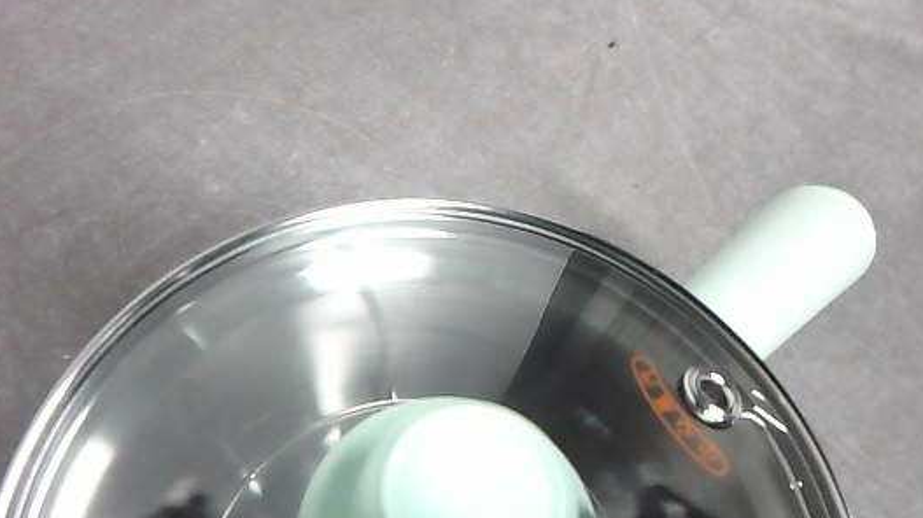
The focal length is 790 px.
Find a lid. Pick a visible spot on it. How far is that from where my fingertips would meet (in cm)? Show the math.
Where the fingertips would meet: pixel (431, 513), depth ≈ 12.3 cm
Lid: pixel (328, 317), depth ≈ 17.6 cm
Forward = object depth − fingertip depth = 17.6 − 12.3 = 5.3 cm
Right of the fingertips ≈ -2.2 cm
Down from the fingertips ≈ -3.1 cm
Distance = √(forward² + right² + down²) = √(5.3² + (-2.2)² + (-3.1)²) = 6.5 cm
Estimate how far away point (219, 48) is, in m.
0.390
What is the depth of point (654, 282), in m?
0.176
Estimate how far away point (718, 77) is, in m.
0.412
